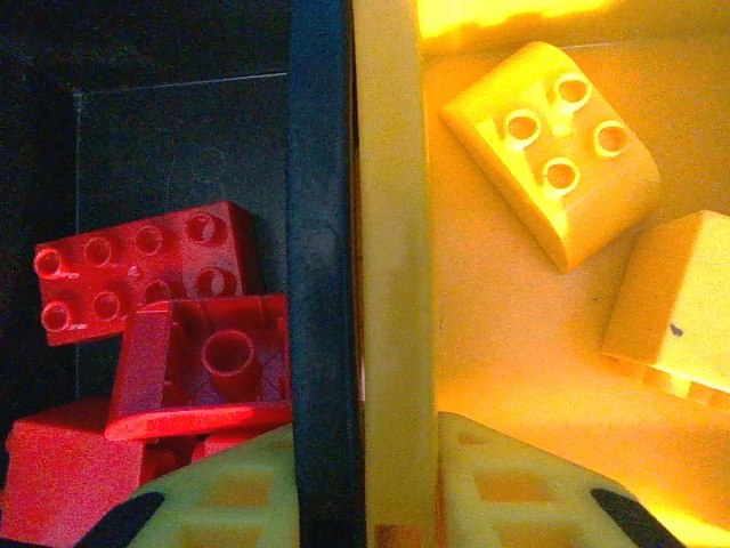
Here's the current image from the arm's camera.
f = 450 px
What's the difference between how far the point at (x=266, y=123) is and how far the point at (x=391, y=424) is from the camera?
Around 3.5 inches

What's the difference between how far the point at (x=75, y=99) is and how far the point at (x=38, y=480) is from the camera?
Around 1.6 inches

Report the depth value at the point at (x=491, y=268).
Around 5.3 inches

